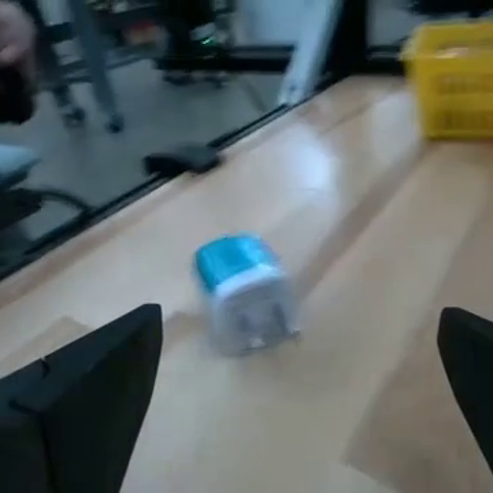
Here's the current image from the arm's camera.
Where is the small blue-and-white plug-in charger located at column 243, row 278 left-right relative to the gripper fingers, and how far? 0.7 in left
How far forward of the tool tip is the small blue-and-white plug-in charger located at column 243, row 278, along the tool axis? 1.5 in
